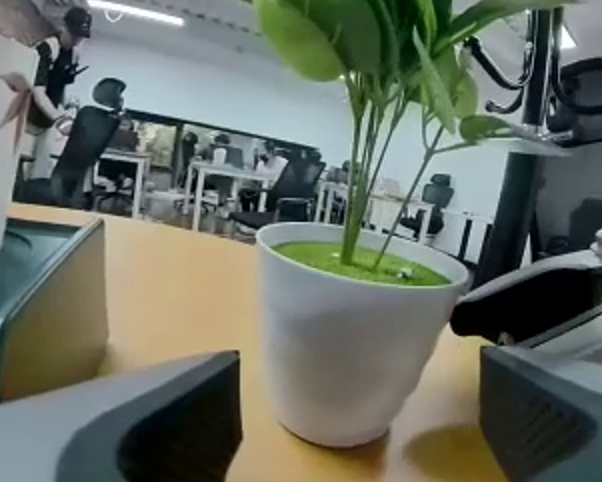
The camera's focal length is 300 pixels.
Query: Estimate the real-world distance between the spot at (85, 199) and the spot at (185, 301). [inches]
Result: roughly 81.5 in
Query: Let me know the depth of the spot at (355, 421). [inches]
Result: roughly 5.5 in
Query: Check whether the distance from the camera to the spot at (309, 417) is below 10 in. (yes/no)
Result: yes
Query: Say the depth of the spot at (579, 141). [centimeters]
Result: roughly 49.6 cm
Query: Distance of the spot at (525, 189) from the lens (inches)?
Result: roughly 12.5 in
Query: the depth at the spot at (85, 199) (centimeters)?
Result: roughly 184.5 cm
